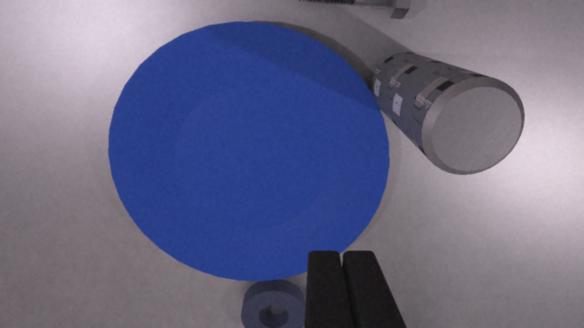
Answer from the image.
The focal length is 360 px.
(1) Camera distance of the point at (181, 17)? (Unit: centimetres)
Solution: 28.6 centimeters
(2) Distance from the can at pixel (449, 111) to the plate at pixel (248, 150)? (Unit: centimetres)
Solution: 18.8 centimeters
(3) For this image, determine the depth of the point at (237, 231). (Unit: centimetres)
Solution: 35.7 centimeters
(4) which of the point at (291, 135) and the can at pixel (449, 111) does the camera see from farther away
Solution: the point at (291, 135)
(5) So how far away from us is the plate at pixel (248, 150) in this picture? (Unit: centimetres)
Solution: 32.6 centimeters
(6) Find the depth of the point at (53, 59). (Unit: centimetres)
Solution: 29.8 centimeters
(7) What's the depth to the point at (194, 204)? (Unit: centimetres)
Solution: 34.6 centimeters
